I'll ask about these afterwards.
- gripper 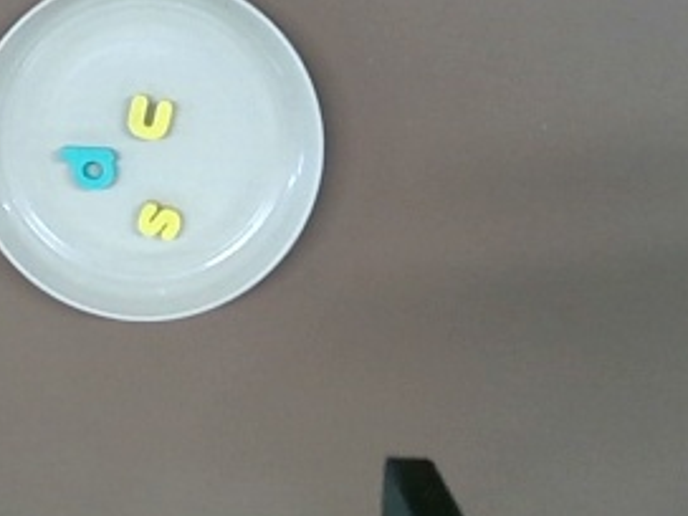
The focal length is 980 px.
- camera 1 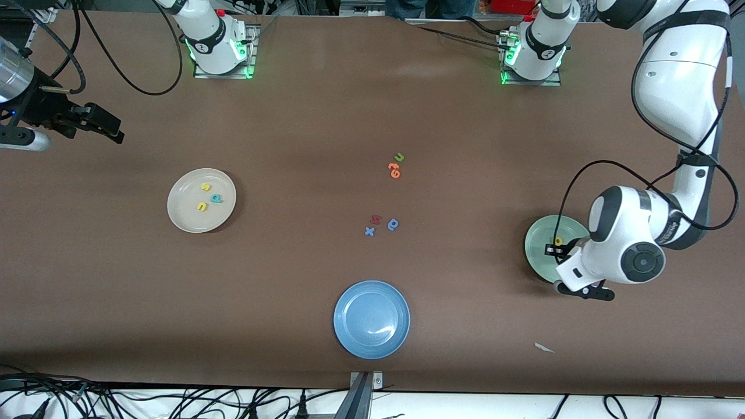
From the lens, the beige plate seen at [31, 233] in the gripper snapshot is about 54.6 cm away.
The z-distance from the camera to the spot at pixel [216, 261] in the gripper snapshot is 56.8 cm.
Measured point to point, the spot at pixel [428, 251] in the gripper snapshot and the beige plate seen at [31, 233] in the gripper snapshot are 23.2 cm apart.
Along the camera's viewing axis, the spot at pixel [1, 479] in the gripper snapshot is 59.8 cm out.
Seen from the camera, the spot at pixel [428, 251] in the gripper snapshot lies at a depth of 59.6 cm.
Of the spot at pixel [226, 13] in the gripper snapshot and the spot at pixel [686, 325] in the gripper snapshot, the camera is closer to the spot at pixel [226, 13] in the gripper snapshot.
